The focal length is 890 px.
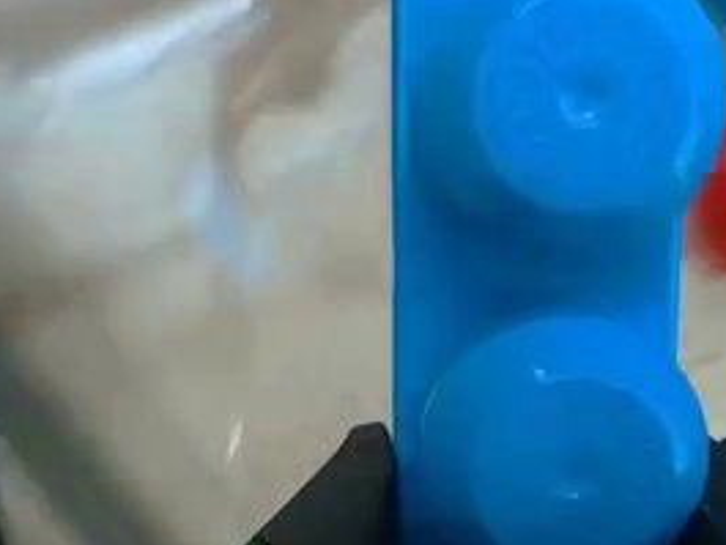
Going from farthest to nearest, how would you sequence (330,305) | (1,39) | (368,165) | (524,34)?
1. (330,305)
2. (368,165)
3. (1,39)
4. (524,34)

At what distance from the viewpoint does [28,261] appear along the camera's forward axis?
0.302m

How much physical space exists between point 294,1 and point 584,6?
0.206 meters

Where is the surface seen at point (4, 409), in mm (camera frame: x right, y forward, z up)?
(-130, 331, -50)

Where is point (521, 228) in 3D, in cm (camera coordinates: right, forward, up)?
(1.4, 7.9, 0.4)

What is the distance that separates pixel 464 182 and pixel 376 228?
0.747 ft

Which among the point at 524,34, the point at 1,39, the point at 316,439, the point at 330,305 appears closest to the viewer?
the point at 524,34

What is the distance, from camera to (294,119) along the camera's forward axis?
285 mm

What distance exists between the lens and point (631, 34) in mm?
72

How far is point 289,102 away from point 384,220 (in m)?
0.052

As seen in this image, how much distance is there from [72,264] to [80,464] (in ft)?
0.291

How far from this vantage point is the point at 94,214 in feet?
0.970

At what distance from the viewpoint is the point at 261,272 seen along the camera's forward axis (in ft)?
1.022

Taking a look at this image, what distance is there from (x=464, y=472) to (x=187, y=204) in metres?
0.235

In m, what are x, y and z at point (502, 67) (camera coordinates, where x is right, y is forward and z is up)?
(0.012, 0.073, 0.017)

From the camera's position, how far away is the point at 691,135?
0.236ft

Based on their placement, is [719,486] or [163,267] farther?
[163,267]

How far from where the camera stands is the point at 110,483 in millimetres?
353

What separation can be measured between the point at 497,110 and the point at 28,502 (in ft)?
1.088

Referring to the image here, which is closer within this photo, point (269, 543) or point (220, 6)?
point (269, 543)

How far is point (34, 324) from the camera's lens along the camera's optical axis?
314mm

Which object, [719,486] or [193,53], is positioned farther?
[193,53]

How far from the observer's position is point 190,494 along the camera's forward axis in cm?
35.9
